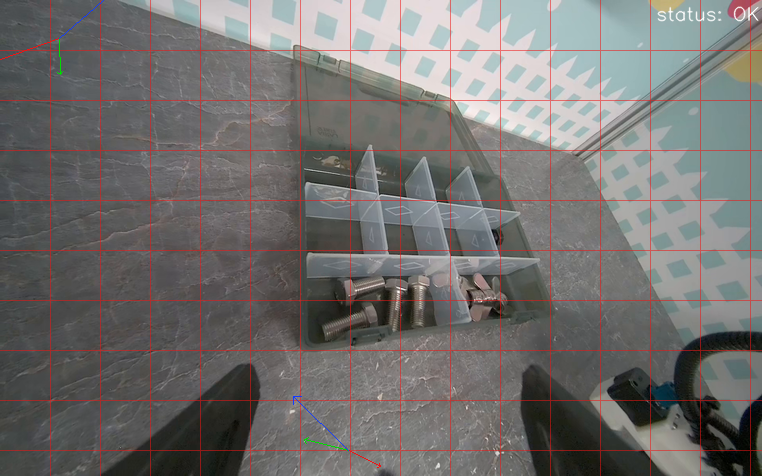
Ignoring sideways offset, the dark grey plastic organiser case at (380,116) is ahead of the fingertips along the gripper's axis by 39 cm.
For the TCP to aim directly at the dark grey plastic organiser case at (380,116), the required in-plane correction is 0 cm left and 5 cm up.
